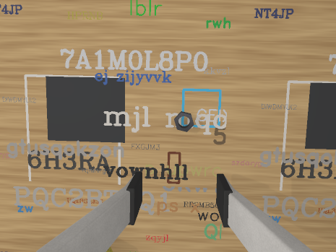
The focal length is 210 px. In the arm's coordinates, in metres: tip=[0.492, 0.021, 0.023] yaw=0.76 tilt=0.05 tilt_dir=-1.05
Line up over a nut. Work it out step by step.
Nut: pixel (181, 127)
Spot straight below the gripper: (180, 152)
Offset right in the picture ≈ 0.001 m
Offset up in the picture ≈ 0.030 m
Picture right, in the arm's axes = (cos(yaw), sin(yaw)) = (cos(0.76), sin(0.76)) = (0.725, 0.689)
Picture up, in the arm's axes = (-sin(yaw), cos(yaw)) = (-0.689, 0.725)
Move = offset right · picture right + offset up · picture up = 0.001 · (0.725, 0.689) + 0.030 · (-0.689, 0.725) = (-0.020, 0.022) m
Goal = tip + move = (0.492, 0.021) + (-0.020, 0.022) = (0.472, 0.043) m
Length of the move = √((-0.020)² + 0.022²) = 0.030 m
Lined up to begin with (within 0.02 m)? 0.030 ≥ 0.02, so no
